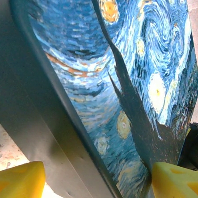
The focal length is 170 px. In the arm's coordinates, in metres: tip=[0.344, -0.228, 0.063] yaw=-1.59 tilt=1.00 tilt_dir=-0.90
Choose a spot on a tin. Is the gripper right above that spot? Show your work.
Tin: at (99, 89)
Going straight down, the gripper lands at: (97, 170)
Error right in the picture ≈ -0.026 m
Error up in the picture ≈ 0.038 m
Picture right, in the arm's axes = (cos(yaw), sin(yaw)) = (cos(-1.59), sin(-1.59)) = (-0.019, -1.000)
Picture up, in the arm's axes = (-sin(yaw), cos(yaw)) = (1.000, -0.019)
Move = error right · picture right + error up · picture up = -0.026 · (-0.019, -1.000) + 0.038 · (1.000, -0.019) = (0.038, 0.025) m
Goal = tip + move = (0.344, -0.228) + (0.038, 0.025) = (0.382, -0.203) m
Length of the move = √(0.038² + 0.025²) = 0.045 m
Lined up (within 0.02 m)? 0.045 ≥ 0.02, so no
